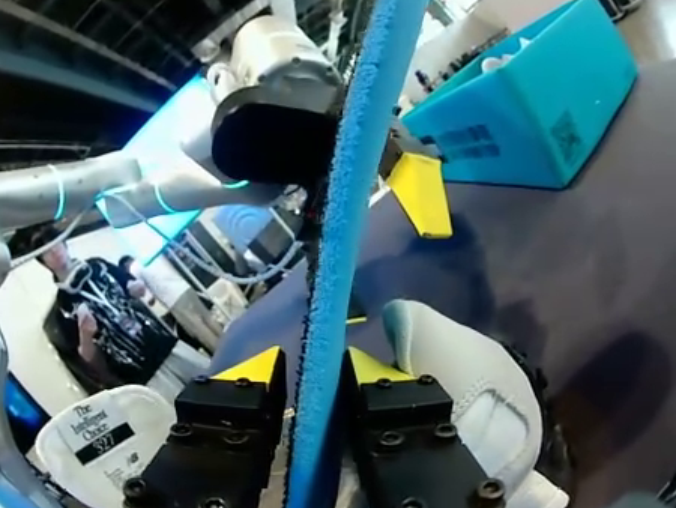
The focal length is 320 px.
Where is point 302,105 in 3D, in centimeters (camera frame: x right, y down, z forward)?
(-2.3, -10.2, 20.0)

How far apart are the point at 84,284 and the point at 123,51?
475.9 centimetres

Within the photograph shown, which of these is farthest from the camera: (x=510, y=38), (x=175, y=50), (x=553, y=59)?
(x=175, y=50)

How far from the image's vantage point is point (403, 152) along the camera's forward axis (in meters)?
0.145

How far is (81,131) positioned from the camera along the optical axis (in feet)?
13.244

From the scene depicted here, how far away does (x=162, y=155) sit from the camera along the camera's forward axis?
154.0cm

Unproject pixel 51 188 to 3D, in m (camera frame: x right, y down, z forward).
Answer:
(-0.483, -0.102, 0.363)

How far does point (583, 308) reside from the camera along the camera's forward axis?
0.162m

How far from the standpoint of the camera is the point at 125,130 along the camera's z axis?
16.301 feet

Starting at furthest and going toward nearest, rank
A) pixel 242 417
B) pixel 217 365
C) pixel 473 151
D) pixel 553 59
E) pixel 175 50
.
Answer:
pixel 175 50, pixel 217 365, pixel 473 151, pixel 553 59, pixel 242 417

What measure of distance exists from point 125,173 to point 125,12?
5.041 meters

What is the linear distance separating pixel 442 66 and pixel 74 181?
754.0 centimetres

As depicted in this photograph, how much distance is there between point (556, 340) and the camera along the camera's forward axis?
16.5cm

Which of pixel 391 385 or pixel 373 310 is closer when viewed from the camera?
pixel 391 385

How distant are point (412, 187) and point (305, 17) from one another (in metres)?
7.879

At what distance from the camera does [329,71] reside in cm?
25.3

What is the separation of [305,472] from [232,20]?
6739 mm

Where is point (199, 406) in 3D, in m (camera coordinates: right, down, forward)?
(-0.037, 0.042, 0.073)

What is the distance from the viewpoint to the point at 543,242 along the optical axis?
9.55 inches

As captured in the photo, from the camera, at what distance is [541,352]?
0.551 feet

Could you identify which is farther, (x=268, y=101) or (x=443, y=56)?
(x=443, y=56)

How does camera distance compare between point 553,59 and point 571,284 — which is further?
point 553,59
